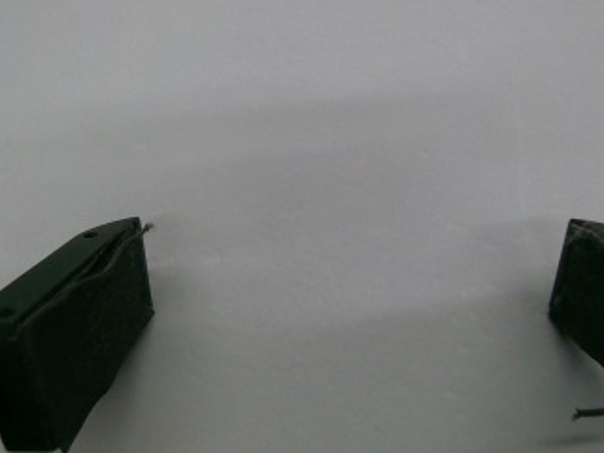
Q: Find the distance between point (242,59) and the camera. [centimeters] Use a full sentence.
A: Point (242,59) has a depth from the camera of 16.4 centimeters.
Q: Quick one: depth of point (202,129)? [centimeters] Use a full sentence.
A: Measured from the camera, point (202,129) is 15.2 centimeters away.
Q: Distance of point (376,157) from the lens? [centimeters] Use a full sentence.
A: Point (376,157) lies at roughly 14.5 centimeters from the camera.
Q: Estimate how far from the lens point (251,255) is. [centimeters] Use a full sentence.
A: From where the picture was taken, point (251,255) is about 13.4 centimeters away.
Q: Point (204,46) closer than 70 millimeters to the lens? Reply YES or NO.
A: NO
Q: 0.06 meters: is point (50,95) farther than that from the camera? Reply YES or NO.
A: YES
